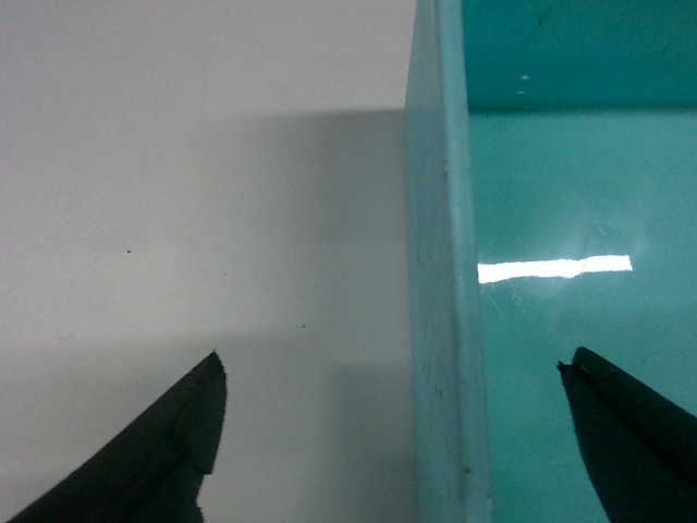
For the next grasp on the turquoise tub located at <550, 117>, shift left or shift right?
The turquoise tub located at <550, 117>? right.
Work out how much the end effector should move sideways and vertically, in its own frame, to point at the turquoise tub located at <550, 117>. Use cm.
It's 6.9 cm right and 3.4 cm up.
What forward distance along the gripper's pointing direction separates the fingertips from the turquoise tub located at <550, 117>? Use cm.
Looks like 10.9 cm.
